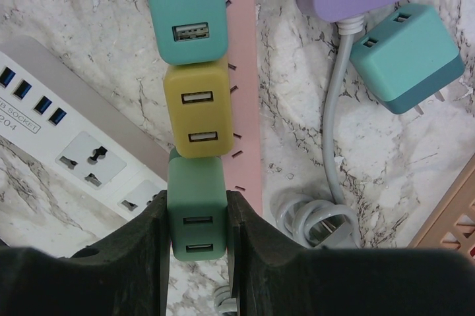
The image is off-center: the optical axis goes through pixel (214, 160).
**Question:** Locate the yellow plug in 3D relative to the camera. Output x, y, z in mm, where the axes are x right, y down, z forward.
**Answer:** (-7, -30, 109)

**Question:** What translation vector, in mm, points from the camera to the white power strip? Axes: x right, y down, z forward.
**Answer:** (-106, -35, 158)

